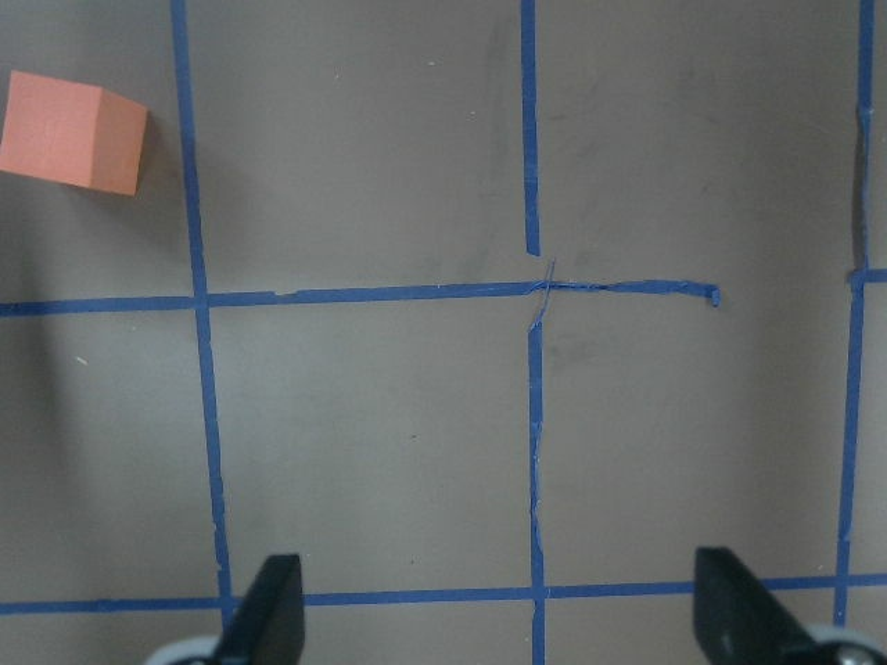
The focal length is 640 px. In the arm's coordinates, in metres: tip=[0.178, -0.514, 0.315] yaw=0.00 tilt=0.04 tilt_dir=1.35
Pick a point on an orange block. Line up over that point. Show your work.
Orange block: pixel (69, 132)
Spot straight below the gripper: (462, 384)
Error right in the image ≈ -0.241 m
Error up in the image ≈ 0.174 m
Image right, in the arm's axes = (cos(yaw), sin(yaw)) = (cos(0.00), sin(0.00)) = (1.000, 0.000)
Image up, in the arm's axes = (-sin(yaw), cos(yaw)) = (0.000, 1.000)
Move = error right · image right + error up · image up = -0.241 · (1.000, 0.000) + 0.174 · (0.000, 1.000) = (-0.241, 0.174) m
Target = tip + move = (0.178, -0.514) + (-0.241, 0.174) = (-0.063, -0.340) m
Length of the move = √((-0.241)² + 0.174²) = 0.297 m
Lined up before moving (within 0.02 m)? 0.297 ≥ 0.02, so no
